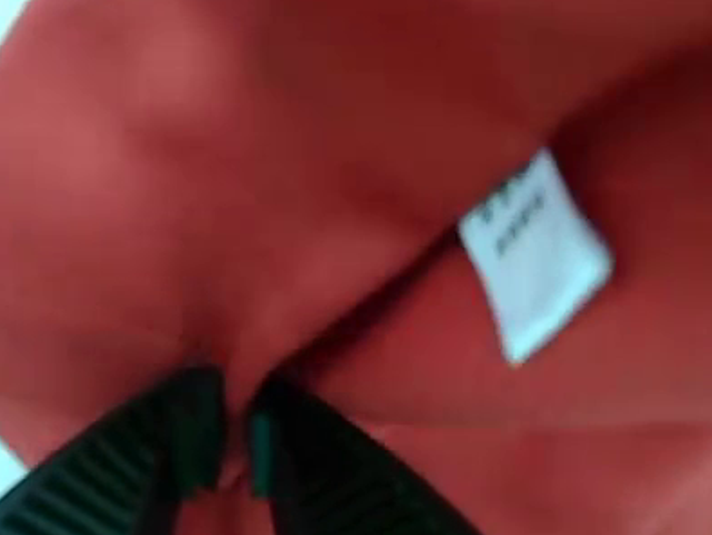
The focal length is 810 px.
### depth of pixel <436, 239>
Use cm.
12

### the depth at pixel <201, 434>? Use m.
0.12

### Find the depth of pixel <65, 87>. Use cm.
11

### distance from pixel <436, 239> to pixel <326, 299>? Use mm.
19

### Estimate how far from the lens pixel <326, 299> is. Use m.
0.12

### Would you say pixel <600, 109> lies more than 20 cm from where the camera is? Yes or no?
no

